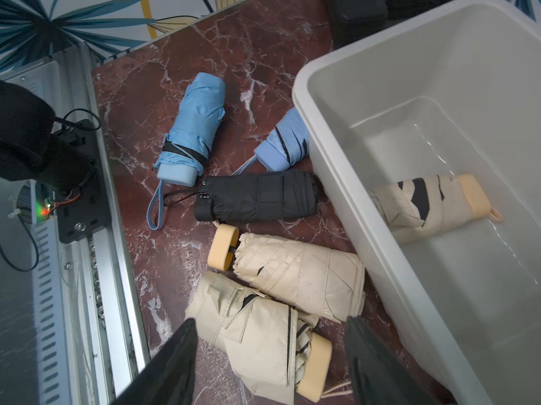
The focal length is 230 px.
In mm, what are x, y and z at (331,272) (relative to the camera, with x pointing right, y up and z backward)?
(64, -69, -242)

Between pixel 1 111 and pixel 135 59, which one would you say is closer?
pixel 1 111

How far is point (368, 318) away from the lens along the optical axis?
10.48 inches

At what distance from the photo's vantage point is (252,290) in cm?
26.5

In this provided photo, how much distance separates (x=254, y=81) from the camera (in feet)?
1.316

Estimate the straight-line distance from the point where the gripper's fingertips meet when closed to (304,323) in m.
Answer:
0.176

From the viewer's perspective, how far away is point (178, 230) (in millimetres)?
327

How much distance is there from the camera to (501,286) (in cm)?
25.3

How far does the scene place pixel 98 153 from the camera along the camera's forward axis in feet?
1.248

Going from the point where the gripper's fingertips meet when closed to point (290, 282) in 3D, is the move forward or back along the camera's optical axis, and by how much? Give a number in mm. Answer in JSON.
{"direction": "forward", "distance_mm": 155}

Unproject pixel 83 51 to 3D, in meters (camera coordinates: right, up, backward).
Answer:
(-0.396, 0.298, -0.480)

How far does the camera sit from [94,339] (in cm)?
28.9

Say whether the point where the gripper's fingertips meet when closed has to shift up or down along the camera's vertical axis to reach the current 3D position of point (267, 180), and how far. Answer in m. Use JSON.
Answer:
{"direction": "up", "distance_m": 0.075}

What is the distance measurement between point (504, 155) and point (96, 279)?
0.522m

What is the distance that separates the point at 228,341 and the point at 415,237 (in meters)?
0.232

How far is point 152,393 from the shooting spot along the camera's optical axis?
2.41 inches

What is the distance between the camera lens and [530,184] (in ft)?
0.749

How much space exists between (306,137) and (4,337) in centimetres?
46.5

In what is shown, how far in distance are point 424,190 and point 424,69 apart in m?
0.129

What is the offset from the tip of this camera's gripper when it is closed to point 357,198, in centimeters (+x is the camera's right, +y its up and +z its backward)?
(6.0, 5.2, -6.5)

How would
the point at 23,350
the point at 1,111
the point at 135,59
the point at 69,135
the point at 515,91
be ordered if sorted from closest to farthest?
the point at 515,91
the point at 1,111
the point at 23,350
the point at 69,135
the point at 135,59

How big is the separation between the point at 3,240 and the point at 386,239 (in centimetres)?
51.6

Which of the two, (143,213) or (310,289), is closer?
(310,289)

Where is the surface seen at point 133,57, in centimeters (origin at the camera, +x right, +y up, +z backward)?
(-27.5, 27.1, -45.5)

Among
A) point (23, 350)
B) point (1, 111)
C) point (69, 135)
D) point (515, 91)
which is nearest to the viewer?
point (515, 91)

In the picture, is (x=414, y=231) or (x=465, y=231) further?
(x=465, y=231)

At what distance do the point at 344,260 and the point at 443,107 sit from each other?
226 mm
